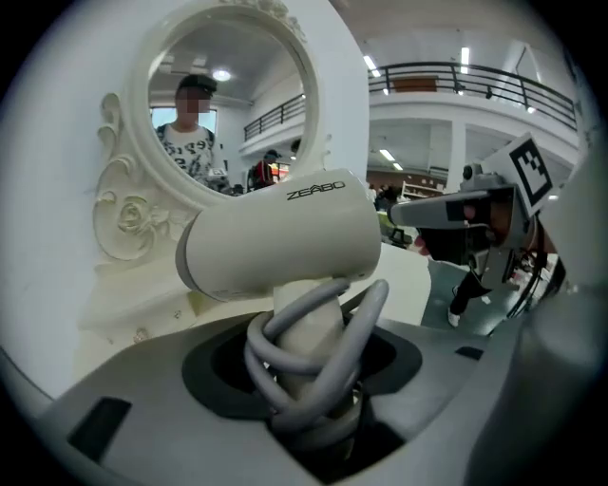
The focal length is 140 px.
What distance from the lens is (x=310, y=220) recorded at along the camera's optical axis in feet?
0.280

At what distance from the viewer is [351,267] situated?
0.093 m

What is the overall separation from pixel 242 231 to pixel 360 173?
0.983 metres

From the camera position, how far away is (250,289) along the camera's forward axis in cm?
10.2

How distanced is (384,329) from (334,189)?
90mm

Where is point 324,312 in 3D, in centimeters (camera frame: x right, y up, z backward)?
(1.3, -4.4, -8.3)

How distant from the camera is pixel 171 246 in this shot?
0.223 meters

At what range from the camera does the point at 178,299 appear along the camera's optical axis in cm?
16.8

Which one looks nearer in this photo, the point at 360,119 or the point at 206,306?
the point at 206,306

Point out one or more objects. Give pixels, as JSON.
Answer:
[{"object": "grey cord", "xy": [318, 357]}]

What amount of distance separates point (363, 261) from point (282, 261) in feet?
0.175

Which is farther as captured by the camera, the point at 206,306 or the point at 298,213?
the point at 206,306

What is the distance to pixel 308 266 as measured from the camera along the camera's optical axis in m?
0.091

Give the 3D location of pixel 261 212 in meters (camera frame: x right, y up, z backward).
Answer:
(-0.029, 0.021, -0.094)

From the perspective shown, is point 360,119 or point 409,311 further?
point 360,119

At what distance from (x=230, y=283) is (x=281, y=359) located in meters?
0.065

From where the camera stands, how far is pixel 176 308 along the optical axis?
0.166m

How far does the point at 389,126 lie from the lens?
245.9 centimetres
